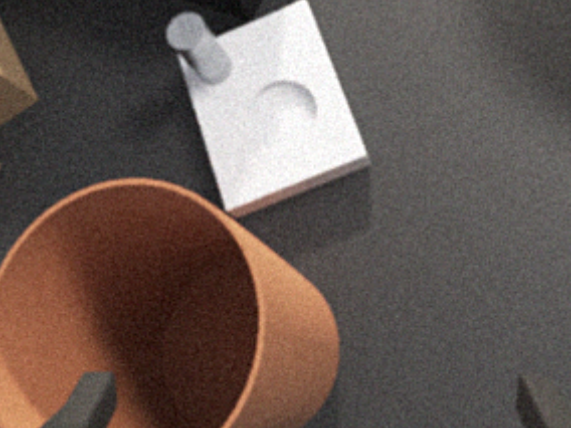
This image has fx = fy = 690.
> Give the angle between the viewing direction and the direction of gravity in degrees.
20 degrees
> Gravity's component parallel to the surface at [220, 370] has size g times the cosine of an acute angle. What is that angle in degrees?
90 degrees
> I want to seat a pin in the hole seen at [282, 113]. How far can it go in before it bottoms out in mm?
4 mm
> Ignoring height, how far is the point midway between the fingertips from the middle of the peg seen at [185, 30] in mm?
129 mm
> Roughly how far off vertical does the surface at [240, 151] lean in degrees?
90 degrees
